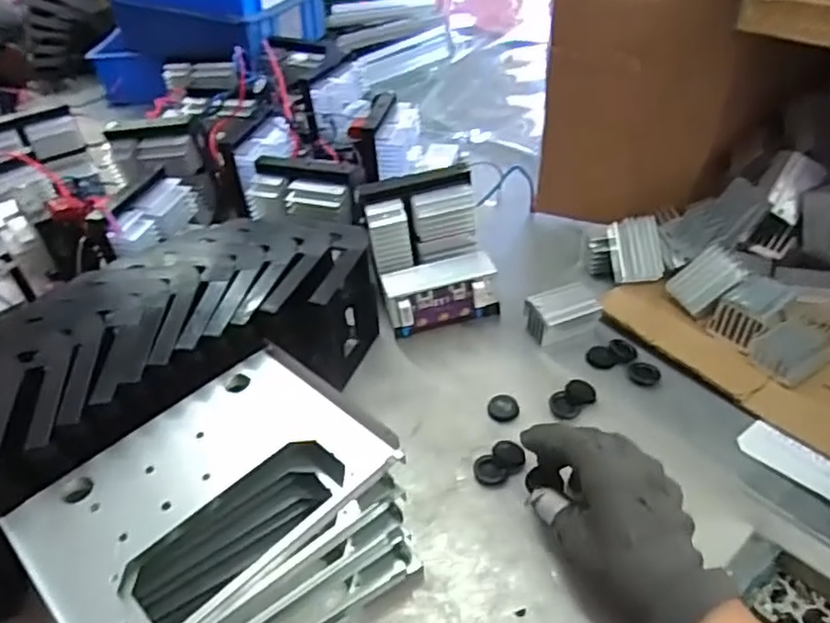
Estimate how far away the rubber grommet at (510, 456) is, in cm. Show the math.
Edge pixels: (493, 446), (524, 463)
Real size ≈ 2.7 cm
Apparent size = √((524 − 493)² + (463 − 446)²) = 35 px
Focal length ≈ 660 px
Depth = focal length × real size ÷ apparent size = 660 × 2.7 ÷ 35 = 50.9 cm
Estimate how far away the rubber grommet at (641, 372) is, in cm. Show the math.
Edge pixels: (627, 374), (661, 374)
Real size ≈ 2.9 cm
Apparent size = 661 − 627 = 34 px
Depth = focal length × real size ÷ apparent size = 660 × 2.9 ÷ 34 = 56.3 cm
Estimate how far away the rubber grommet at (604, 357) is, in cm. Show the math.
Edge pixels: (585, 357), (618, 357)
Real size ≈ 2.9 cm
Apparent size = 618 − 585 = 33 px
Depth = focal length × real size ÷ apparent size = 660 × 2.9 ÷ 33 = 58.0 cm
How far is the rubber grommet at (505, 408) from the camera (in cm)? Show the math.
Edge pixels: (486, 408), (519, 408)
Real size ≈ 2.7 cm
Apparent size = 519 − 486 = 33 px
Depth = focal length × real size ÷ apparent size = 660 × 2.7 ÷ 33 = 54.0 cm
